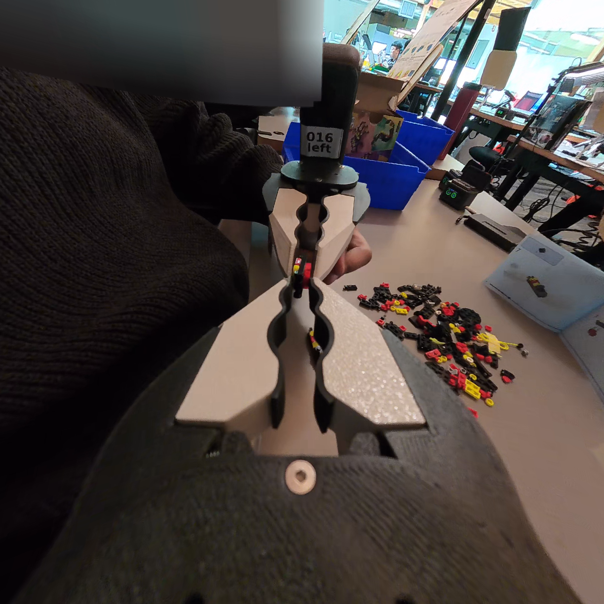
Can you tell if the point at [243, 195] is closer to the camera than the point at [332, 192]? no
What is the Euclidean distance between the point at [20, 353] and the point at [471, 373]? Estimated: 39.5 centimetres.
distance from camera to the point at [471, 373]? Around 31.0 centimetres.
Determine the additional camera distance of the point at [454, 343] over the point at [306, 451]. About 11.5 centimetres further away.
Need depth of the point at [181, 383] from the camera. The camera is 7.3 centimetres from the point at [181, 383].
Work out how far the point at [306, 451] is from the point at [454, 343]. About 24.3 centimetres, straight-line.
distance camera the point at [20, 353] 12.0 centimetres, roughly.
